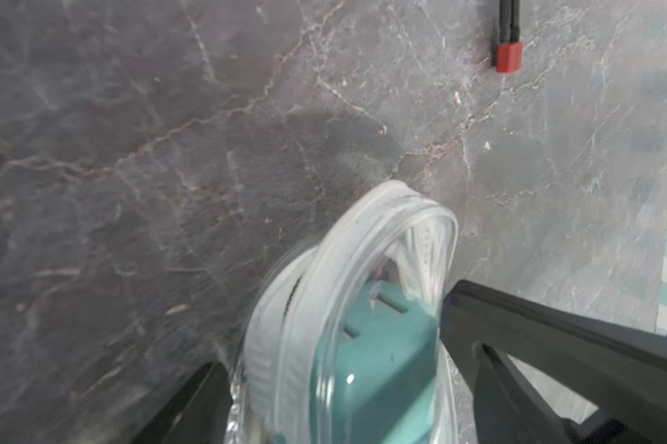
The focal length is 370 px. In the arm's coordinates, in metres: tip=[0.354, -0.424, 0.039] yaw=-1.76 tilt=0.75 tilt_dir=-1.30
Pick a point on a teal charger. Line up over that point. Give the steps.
Teal charger: at (372, 399)
Spot straight below the gripper: (347, 385)
Error right in the picture: about 0.005 m
Error up in the picture: about -0.004 m
Picture right, in the arm's axes = (cos(yaw), sin(yaw)) = (cos(-1.76), sin(-1.76)) = (-0.188, -0.982)
Picture up, in the arm's axes = (-sin(yaw), cos(yaw)) = (0.982, -0.188)
Move = error right * picture right + error up * picture up = 0.005 * (-0.188, -0.982) + (-0.004) * (0.982, -0.188) = (-0.005, -0.004) m
New position = tip + move = (0.354, -0.424) + (-0.005, -0.004) = (0.349, -0.428) m
Length of the move = sqrt((-0.005)^2 + (-0.004)^2) = 0.006 m
Lined up before moving (within 0.02 m)? 0.006 < 0.02, so yes
